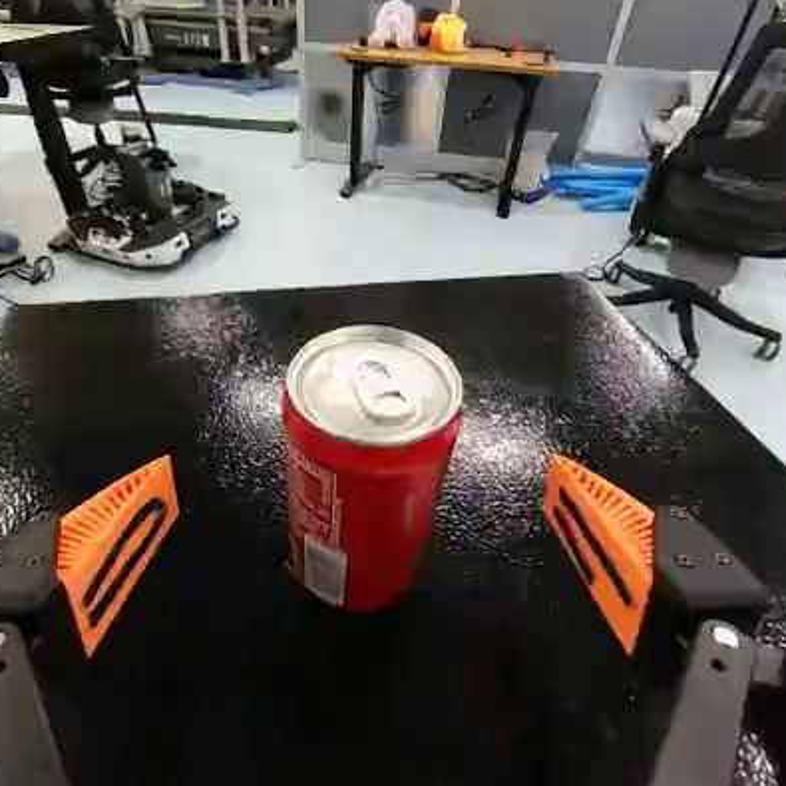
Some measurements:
the red drink can width (real) - 51 mm.
